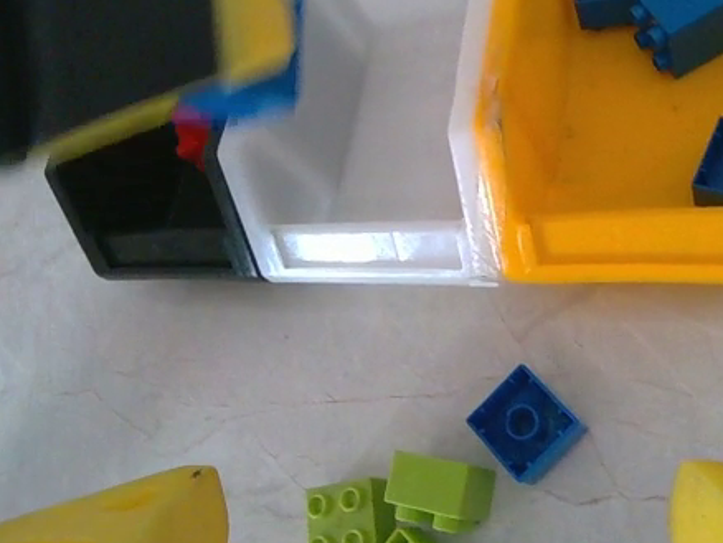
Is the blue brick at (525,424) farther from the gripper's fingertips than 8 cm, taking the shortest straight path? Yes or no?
yes
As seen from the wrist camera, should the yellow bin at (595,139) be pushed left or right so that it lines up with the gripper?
left
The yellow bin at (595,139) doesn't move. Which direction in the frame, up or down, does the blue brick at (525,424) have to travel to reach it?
up
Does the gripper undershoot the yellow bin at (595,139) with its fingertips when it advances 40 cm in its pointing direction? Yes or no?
no
